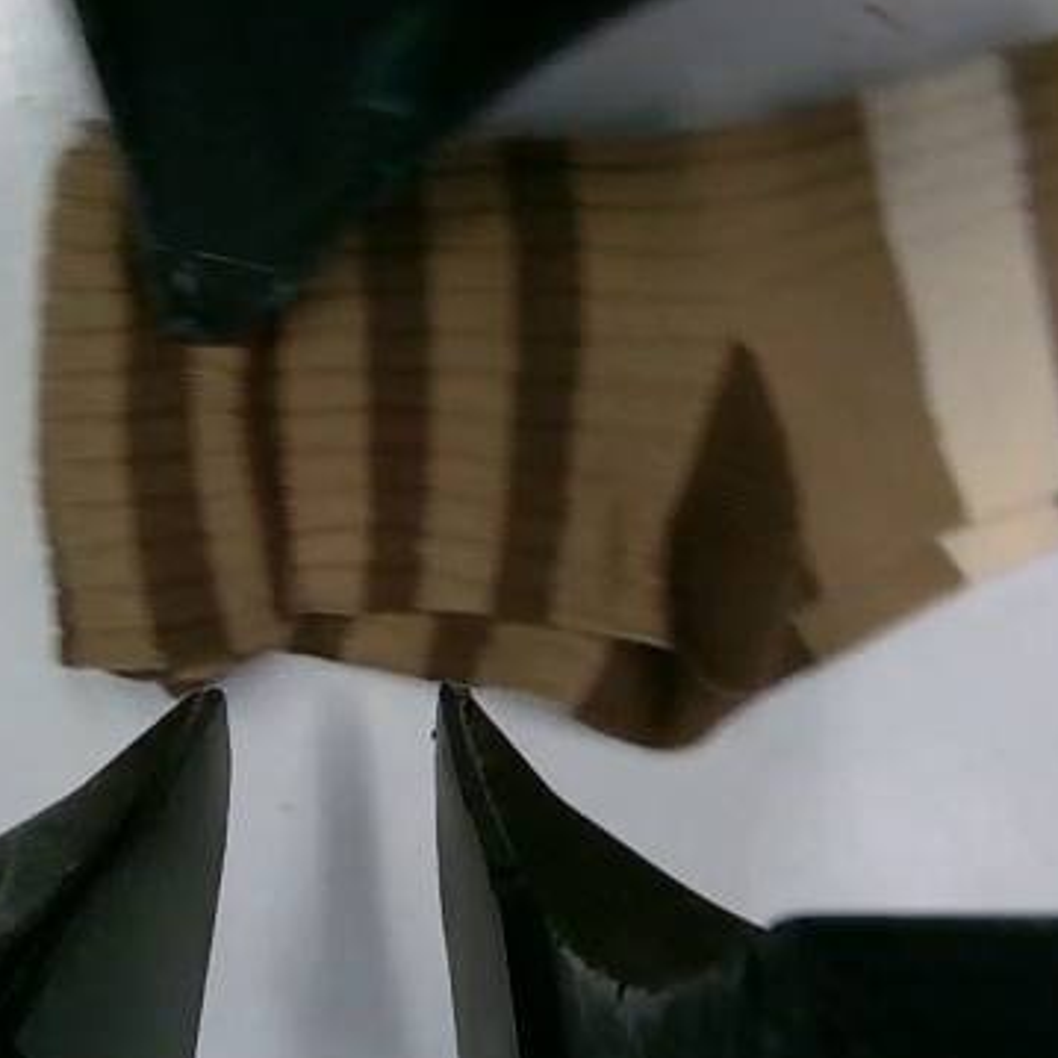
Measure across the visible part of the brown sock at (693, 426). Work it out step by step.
Physical size ≈ 9.7 cm
Edge pixels: (649, 138), (736, 706)
Apparent size = √((736 - 649)² + (706 - 138)²) = 575 px
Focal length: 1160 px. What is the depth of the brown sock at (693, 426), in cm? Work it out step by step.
Distance from the camera = focal length × physical size / apparent size = 1160 × 9.7 / 575 = 19.6 cm
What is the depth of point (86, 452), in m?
0.183
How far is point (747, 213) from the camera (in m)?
0.192
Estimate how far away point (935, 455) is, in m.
0.211
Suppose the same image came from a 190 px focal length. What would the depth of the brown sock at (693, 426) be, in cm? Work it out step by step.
Distance from the camera = focal length × physical size / apparent size = 190 × 9.7 / 575 = 3.2 cm
